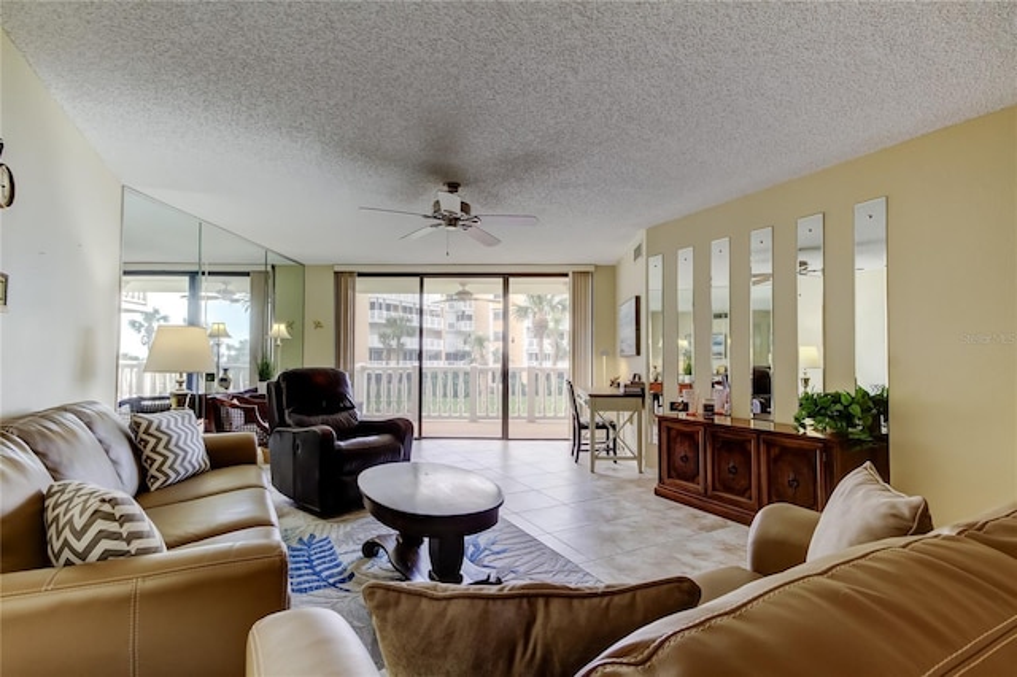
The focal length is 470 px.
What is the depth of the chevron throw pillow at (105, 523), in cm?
126.6
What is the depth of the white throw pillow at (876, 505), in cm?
106.7
